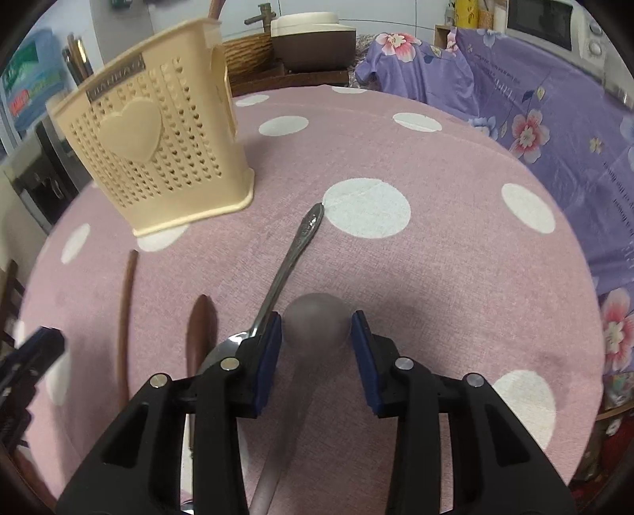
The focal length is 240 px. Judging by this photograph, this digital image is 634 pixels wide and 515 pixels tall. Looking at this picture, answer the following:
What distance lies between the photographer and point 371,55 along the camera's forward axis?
49.6 cm

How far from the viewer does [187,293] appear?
0.151m

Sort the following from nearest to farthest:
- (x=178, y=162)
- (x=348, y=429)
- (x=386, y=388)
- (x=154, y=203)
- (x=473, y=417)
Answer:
(x=473, y=417) → (x=386, y=388) → (x=348, y=429) → (x=178, y=162) → (x=154, y=203)

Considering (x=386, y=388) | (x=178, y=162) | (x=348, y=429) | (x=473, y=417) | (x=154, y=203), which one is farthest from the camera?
(x=154, y=203)

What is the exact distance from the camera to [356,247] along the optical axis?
6.35 inches

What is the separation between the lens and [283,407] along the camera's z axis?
0.106 m

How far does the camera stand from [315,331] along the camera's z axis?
4.59 inches

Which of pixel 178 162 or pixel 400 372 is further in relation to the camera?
pixel 178 162

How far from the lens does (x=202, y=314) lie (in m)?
0.130

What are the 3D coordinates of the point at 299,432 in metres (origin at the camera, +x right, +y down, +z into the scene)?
(-0.008, 0.087, 0.097)

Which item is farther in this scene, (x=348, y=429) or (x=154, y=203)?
(x=154, y=203)

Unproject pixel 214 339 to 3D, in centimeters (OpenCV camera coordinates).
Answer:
(-6.0, 4.9, 12.9)

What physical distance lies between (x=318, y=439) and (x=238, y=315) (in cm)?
8.5

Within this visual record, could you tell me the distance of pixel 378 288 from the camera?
14.2 cm

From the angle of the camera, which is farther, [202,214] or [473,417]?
[202,214]

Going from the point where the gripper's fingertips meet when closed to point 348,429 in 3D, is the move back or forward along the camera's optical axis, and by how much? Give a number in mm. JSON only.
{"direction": "back", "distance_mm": 33}

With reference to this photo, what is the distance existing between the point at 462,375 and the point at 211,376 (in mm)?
122

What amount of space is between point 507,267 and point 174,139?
9.93 inches

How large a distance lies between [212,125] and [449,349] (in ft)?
0.653

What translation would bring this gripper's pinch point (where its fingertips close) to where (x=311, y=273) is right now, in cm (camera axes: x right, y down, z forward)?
(-0.4, -2.6, 2.3)

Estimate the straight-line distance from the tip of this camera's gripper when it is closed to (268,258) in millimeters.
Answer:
59

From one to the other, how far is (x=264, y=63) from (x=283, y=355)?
831 mm

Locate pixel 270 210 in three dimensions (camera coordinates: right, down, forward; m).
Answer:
(-0.036, -0.037, 0.191)

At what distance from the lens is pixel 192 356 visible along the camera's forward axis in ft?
0.379

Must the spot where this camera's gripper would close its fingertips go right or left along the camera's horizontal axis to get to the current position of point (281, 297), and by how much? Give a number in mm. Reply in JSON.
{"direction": "left", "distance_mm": 22}

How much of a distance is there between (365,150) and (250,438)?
26.2 centimetres

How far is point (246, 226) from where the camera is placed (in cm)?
18.3
